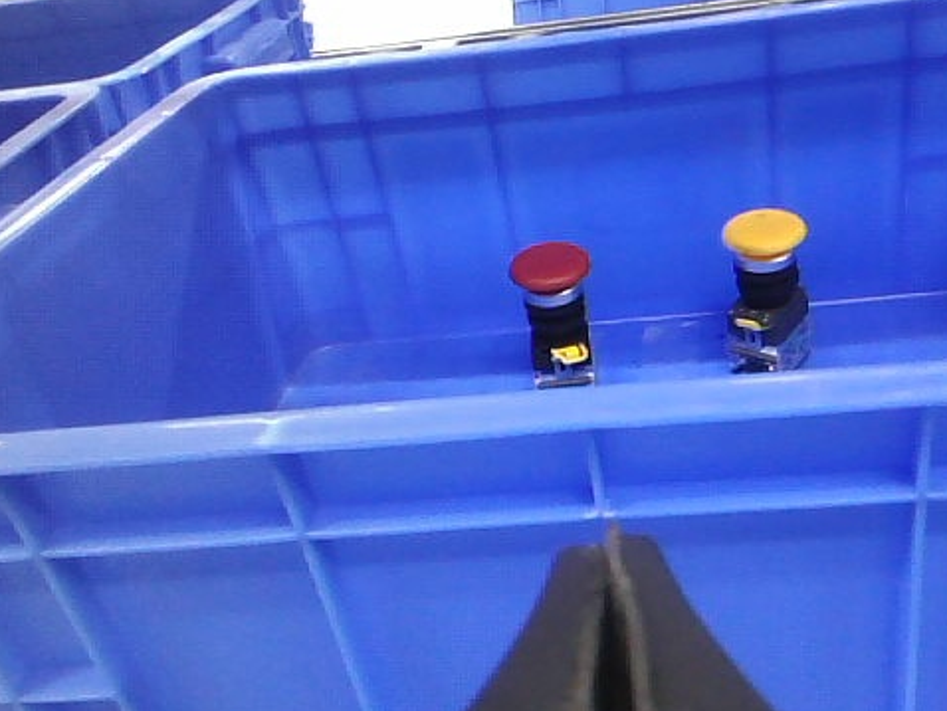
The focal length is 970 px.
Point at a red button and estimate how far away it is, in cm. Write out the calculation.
Position in the image: (547, 268)
Edges: (512, 268), (589, 268)
Size in the image = 589 - 512 = 77 px
Physical size ≈ 3.6 cm
Distance from the camera = focal length · physical size / size in the image = 970 · 3.6 / 77 = 45.4 cm
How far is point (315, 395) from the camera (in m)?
0.527
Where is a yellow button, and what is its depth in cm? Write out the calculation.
Position in the image: (767, 232)
Edges: (724, 233), (807, 233)
Size in the image = 807 - 724 = 83 px
Physical size ≈ 3.8 cm
Distance from the camera = focal length · physical size / size in the image = 970 · 3.8 / 83 = 44.4 cm
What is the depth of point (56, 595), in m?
0.232
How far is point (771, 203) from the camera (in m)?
0.508
